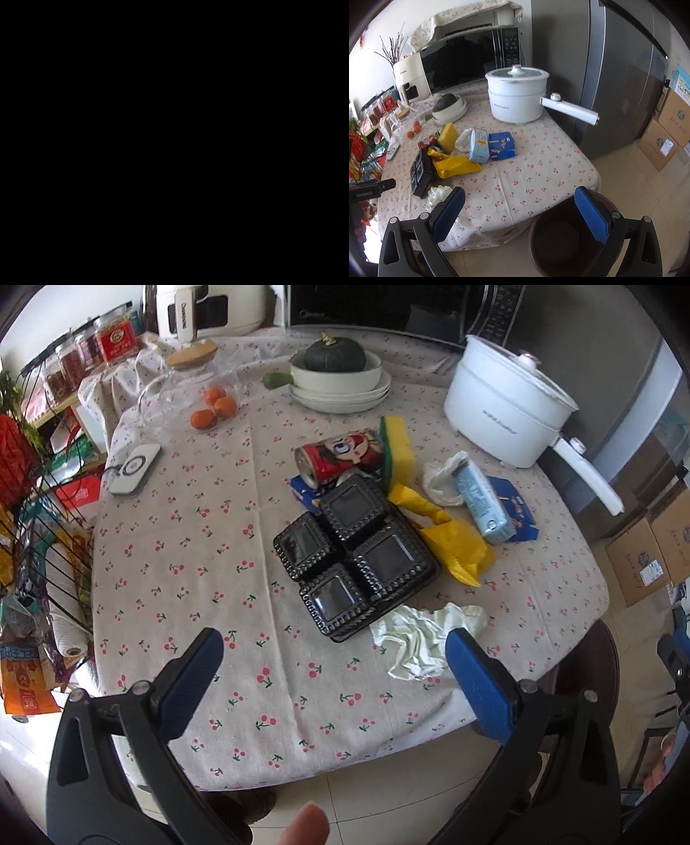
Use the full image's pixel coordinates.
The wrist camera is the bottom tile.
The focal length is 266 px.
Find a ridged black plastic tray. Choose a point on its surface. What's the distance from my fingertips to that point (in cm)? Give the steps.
Where the fingertips would meet: pixel (333, 625), depth ≈ 13.1 cm
Ridged black plastic tray: pixel (353, 553), depth ≈ 20.3 cm
Ahead = object depth − fingertip depth = 20.3 − 13.1 = 7.2 cm
Right of the fingertips ≈ 1.6 cm
Down from the fingertips ≈ -3.7 cm
Total distance = √(ahead² + right² + down²) = √(7.2² + 1.6² + (-3.7)²) = 8.3 cm
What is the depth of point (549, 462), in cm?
47.5
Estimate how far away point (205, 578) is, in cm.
24.4
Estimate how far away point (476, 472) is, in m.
0.28
